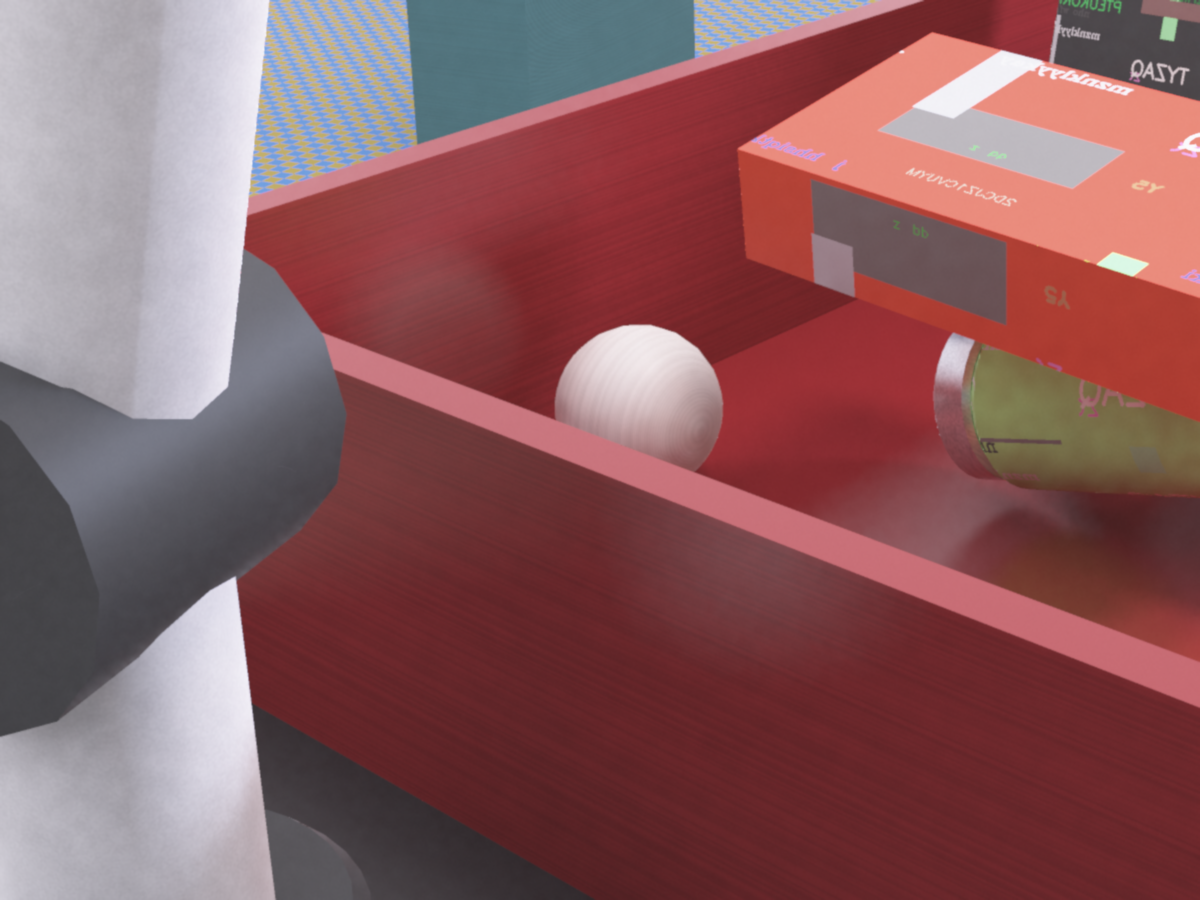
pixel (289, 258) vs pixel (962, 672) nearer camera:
pixel (962, 672)
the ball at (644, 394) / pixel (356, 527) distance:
169 mm
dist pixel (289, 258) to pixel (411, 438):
162 mm
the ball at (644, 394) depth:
700 mm
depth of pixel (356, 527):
555 mm
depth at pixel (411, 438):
525 mm
